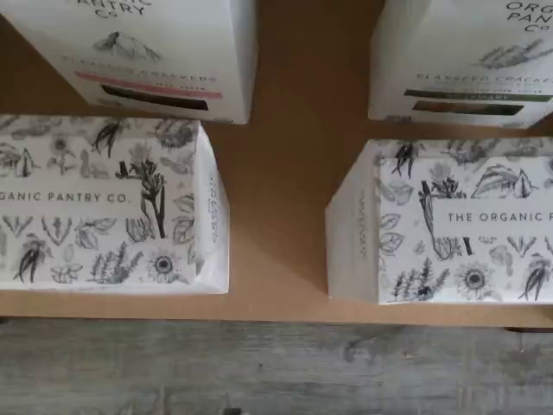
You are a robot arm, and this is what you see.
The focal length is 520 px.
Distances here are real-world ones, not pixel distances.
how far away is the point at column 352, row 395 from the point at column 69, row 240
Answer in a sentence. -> I'd say 12.1 inches.
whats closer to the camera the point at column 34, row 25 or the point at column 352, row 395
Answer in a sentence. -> The point at column 34, row 25 is closer to the camera.
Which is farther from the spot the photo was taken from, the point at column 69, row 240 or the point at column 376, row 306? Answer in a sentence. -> My answer is the point at column 376, row 306.
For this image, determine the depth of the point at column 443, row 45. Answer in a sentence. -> The point at column 443, row 45 sits about 10.8 inches away.
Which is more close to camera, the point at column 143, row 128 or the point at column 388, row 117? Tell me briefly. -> Going with the point at column 143, row 128.
